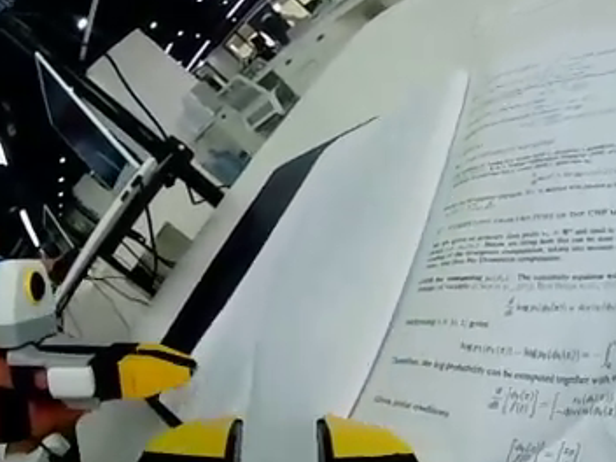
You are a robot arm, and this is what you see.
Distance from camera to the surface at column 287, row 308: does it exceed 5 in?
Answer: yep
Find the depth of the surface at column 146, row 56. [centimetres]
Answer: Roughly 412.3 cm from the viewpoint.
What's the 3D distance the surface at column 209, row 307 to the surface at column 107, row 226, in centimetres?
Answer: roughly 22.3 cm
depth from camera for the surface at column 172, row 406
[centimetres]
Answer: Depth: 23.2 cm.
